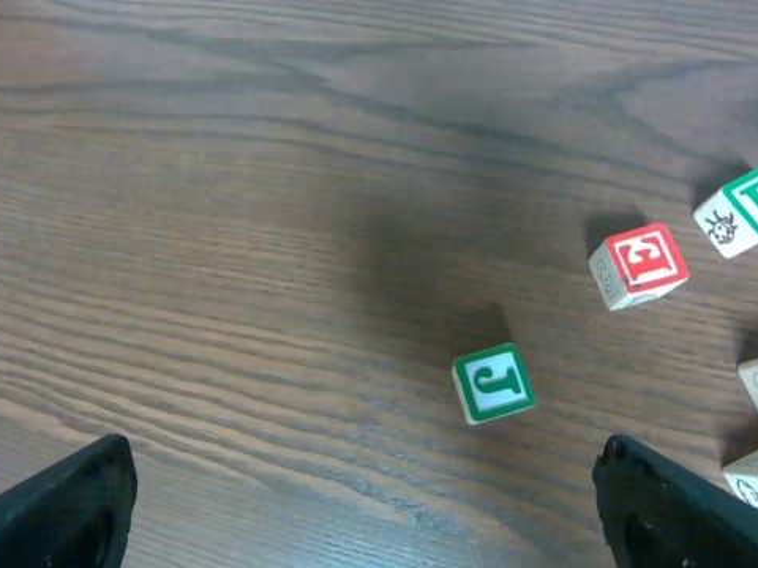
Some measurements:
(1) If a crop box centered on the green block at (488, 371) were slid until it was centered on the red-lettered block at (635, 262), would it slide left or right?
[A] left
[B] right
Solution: B
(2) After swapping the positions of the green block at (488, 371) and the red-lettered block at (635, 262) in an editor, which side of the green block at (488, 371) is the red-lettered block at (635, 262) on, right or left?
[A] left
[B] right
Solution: A
